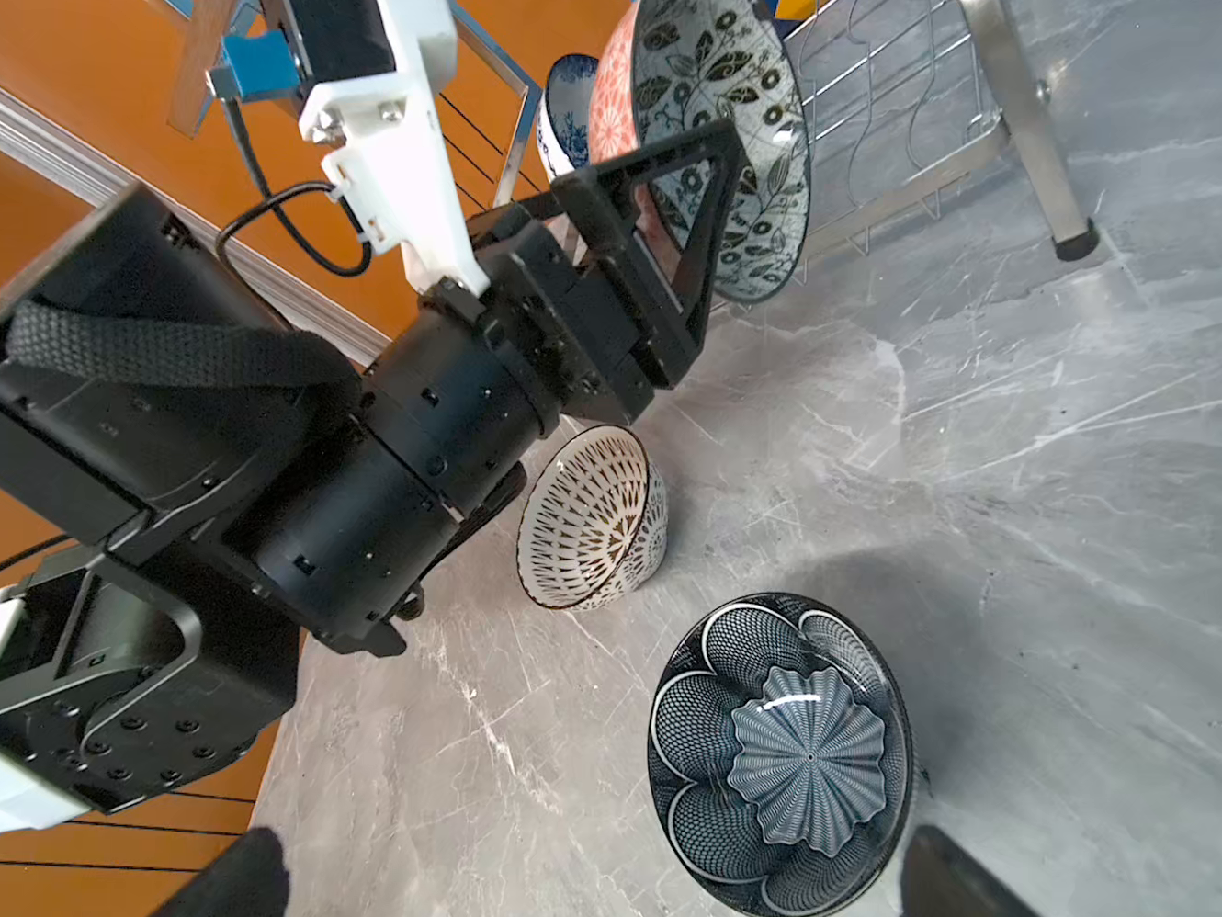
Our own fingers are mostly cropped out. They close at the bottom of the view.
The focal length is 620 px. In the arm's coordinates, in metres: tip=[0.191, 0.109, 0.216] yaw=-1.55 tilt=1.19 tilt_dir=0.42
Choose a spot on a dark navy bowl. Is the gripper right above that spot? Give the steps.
Dark navy bowl: at (779, 753)
Where the gripper would land: (1004, 904)
Gap right in the image ~ -0.073 m
Gap up in the image ~ 0.058 m
Image right, in the arm's axes = (cos(yaw), sin(yaw)) = (cos(-1.55), sin(-1.55)) = (0.021, -1.000)
Image up, in the arm's axes = (-sin(yaw), cos(yaw)) = (1.000, 0.021)
Move = gap right * image right + gap up * image up = -0.073 * (0.021, -1.000) + 0.058 * (1.000, 0.021) = (0.056, 0.074) m
Target = tip + move = (0.191, 0.109) + (0.056, 0.074) = (0.247, 0.183) m
Length of the move = sqrt(0.056**2 + 0.074**2) = 0.093 m
Lined up (within 0.02 m)? 0.093 >= 0.02, so no
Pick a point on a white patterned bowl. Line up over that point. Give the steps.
White patterned bowl: at (589, 522)
Where the gripper would land: (1004, 904)
Gap right in the image ~ -0.188 m
Gap up in the image ~ 0.219 m
Image right, in the arm's axes = (cos(yaw), sin(yaw)) = (cos(-1.55), sin(-1.55)) = (0.021, -1.000)
Image up, in the arm's axes = (-sin(yaw), cos(yaw)) = (1.000, 0.021)
Move = gap right * image right + gap up * image up = -0.188 * (0.021, -1.000) + 0.219 * (1.000, 0.021) = (0.215, 0.193) m
Target = tip + move = (0.191, 0.109) + (0.215, 0.193) = (0.406, 0.302) m
Length of the move = sqrt(0.215**2 + 0.193**2) = 0.289 m
Already lined up (within 0.02 m)? 0.289 >= 0.02, so no
